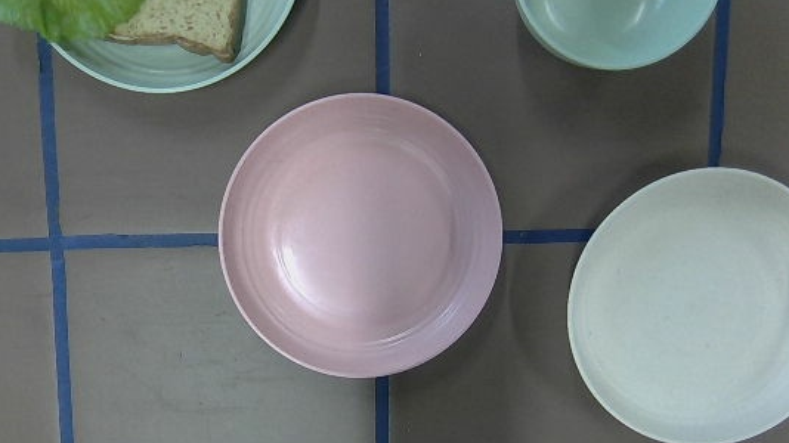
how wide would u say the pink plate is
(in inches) Around 8.1 inches.
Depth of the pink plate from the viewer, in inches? Around 20.0 inches.
